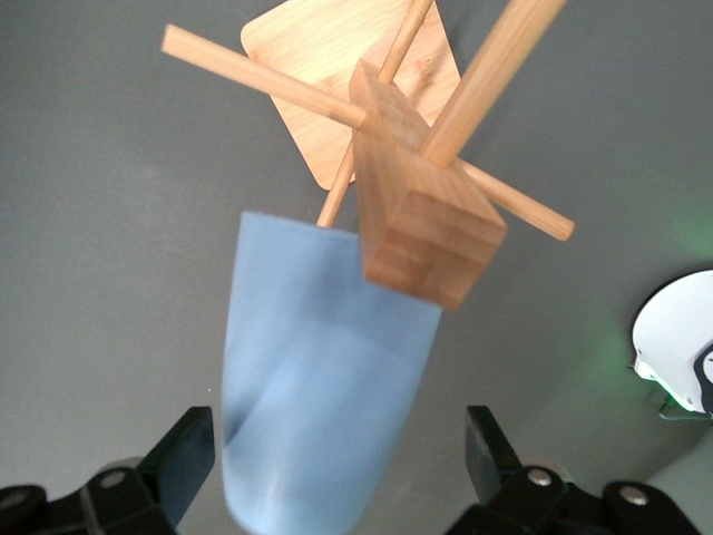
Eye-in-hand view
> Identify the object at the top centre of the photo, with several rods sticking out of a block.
It is a wooden stand or rack with round pegs, likely for hanging mugs.
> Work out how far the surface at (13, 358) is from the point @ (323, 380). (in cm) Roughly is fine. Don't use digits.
sixty centimetres
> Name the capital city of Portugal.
Lisbon
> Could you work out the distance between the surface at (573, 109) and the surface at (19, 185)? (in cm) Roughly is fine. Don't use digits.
fifty-five centimetres
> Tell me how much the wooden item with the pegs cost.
I can't tell its price from the photo.
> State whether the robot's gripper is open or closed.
open
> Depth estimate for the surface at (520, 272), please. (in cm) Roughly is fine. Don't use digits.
forty-nine centimetres
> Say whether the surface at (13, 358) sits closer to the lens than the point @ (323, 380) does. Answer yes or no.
no
